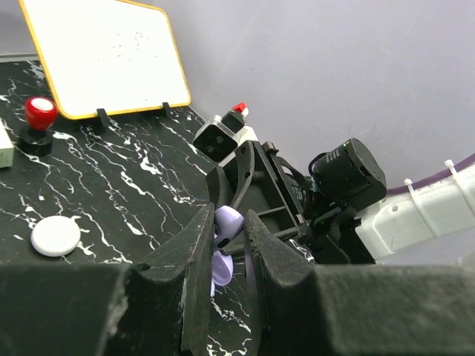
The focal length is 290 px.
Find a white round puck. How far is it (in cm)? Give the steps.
Pixel: (56, 233)
Edge pixels: (56, 216), (56, 256)
Size in pixels = 256 - 216 = 40 px
True size: about 4.7 cm
Distance from the camera = focal length * true size / size in pixels = 290 * 4.7 / 40 = 34.1 cm
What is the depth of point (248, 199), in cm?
25.6
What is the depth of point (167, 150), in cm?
55.4
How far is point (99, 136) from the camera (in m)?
0.483
